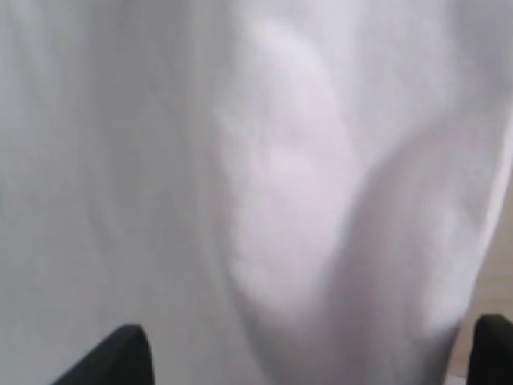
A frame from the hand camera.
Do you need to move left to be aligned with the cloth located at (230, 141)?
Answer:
Yes
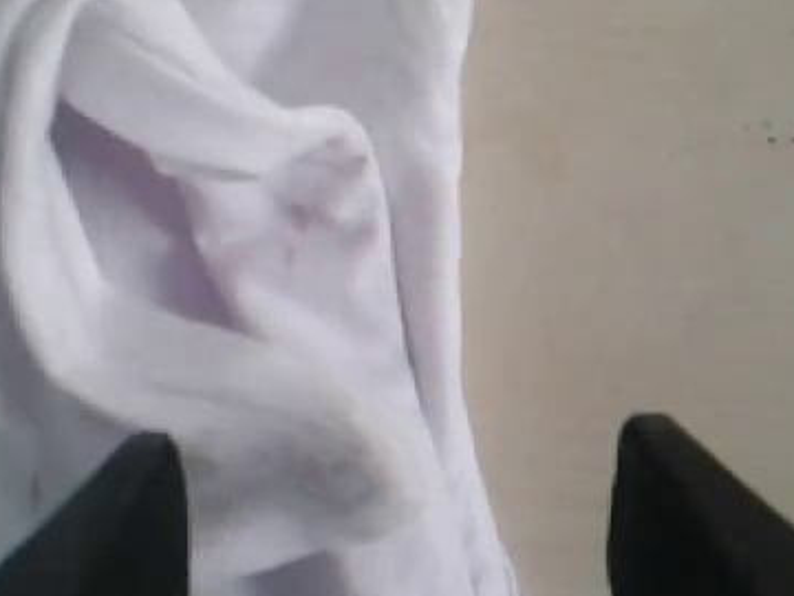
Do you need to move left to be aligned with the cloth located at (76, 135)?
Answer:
Yes
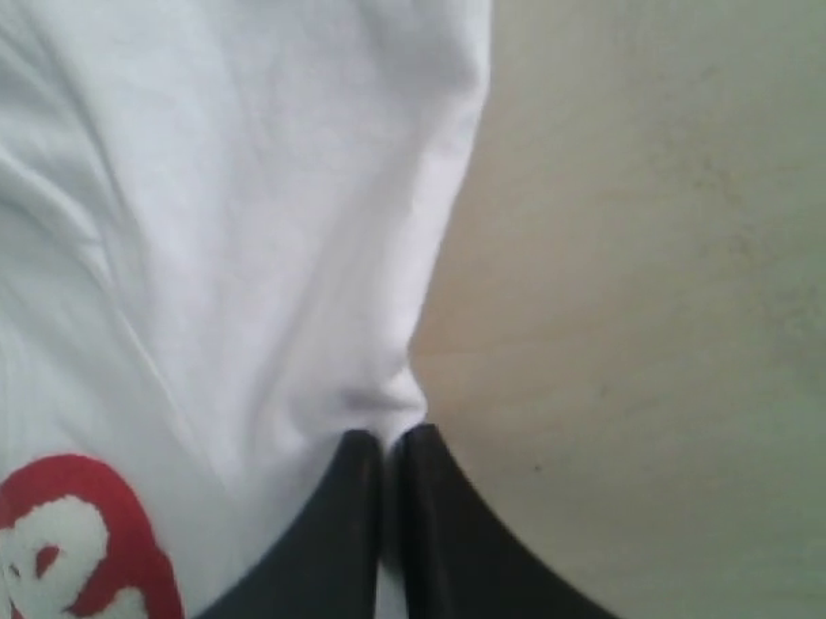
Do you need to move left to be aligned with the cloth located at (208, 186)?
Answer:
Yes
